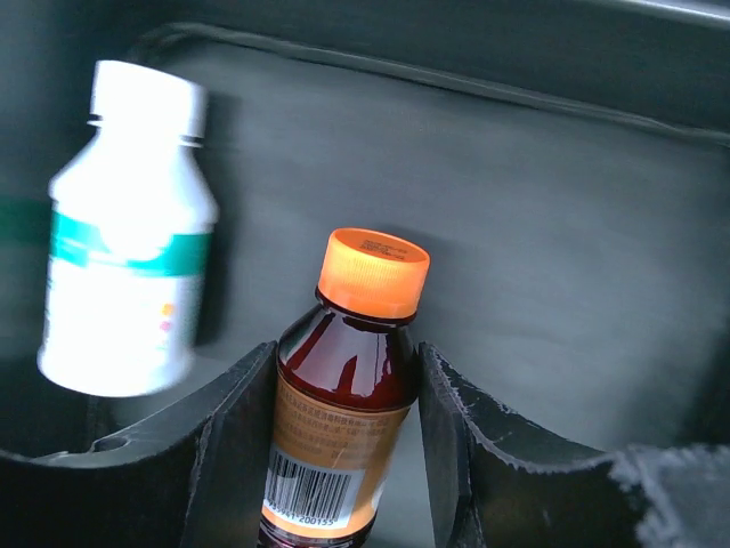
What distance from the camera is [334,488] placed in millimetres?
125

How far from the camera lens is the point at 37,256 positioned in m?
0.140

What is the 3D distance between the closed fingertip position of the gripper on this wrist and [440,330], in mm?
42

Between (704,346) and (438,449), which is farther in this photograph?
(704,346)

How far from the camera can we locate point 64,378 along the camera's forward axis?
5.41 inches

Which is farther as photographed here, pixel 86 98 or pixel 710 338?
pixel 710 338

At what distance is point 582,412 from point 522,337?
1.53 inches

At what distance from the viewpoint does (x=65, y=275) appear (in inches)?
5.19

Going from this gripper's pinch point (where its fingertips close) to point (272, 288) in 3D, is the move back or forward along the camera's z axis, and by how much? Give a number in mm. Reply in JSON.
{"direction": "forward", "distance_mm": 28}

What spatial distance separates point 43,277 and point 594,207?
19.1 centimetres

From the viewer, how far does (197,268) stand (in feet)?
0.491

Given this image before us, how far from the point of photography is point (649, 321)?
0.542 ft

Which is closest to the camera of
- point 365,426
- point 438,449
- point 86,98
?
point 438,449

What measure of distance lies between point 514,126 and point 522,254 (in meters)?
0.046

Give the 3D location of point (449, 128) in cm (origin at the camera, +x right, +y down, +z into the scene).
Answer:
(2.8, -5.3, 15.8)

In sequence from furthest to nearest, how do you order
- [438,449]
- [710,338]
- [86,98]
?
[710,338], [86,98], [438,449]

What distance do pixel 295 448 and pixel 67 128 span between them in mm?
120

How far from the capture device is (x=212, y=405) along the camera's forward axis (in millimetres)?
91

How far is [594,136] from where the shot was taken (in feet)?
0.500

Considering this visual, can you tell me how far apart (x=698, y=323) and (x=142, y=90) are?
0.668ft

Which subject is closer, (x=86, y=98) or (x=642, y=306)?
(x=86, y=98)

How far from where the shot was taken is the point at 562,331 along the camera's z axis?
169 millimetres

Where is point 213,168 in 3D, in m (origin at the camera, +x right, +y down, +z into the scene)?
(-0.059, -0.041, 0.166)

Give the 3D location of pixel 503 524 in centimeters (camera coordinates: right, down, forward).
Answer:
(1.7, 3.2, 5.8)

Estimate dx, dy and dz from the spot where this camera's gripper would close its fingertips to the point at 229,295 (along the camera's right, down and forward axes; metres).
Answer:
(-0.049, -0.017, 0.029)

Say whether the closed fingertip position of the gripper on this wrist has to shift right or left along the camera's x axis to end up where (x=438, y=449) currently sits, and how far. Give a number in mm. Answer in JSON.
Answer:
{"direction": "right", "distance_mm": 23}
